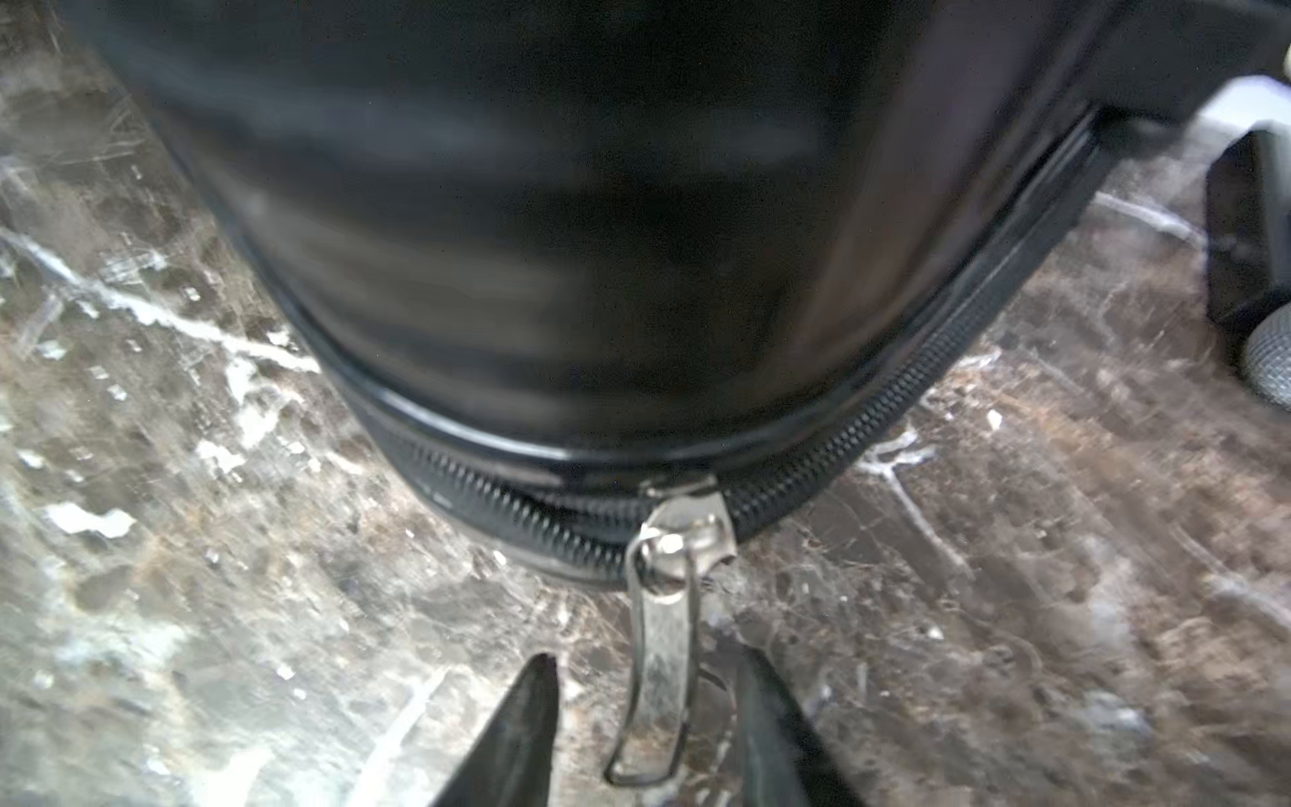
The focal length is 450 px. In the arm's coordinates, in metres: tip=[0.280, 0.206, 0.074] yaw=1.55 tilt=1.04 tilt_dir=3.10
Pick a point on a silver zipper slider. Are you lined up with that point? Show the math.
Silver zipper slider: pixel (643, 752)
Going straight down, the gripper lands at: (635, 688)
Error right in the picture ≈ 0.002 m
Error up in the picture ≈ -0.016 m
Picture right, in the arm's axes = (cos(yaw), sin(yaw)) = (cos(1.55), sin(1.55)) = (0.021, 1.000)
Picture up, in the arm's axes = (-sin(yaw), cos(yaw)) = (-1.000, 0.021)
Move = error right * picture right + error up * picture up = 0.002 * (0.021, 1.000) + (-0.016) * (-1.000, 0.021) = (0.016, 0.002) m
Target = tip + move = (0.280, 0.206) + (0.016, 0.002) = (0.296, 0.208) m
Distance to move = sqrt(0.016^2 + 0.002^2) = 0.016 m
Lined up (within 0.02 m)? 0.016 < 0.02, so yes
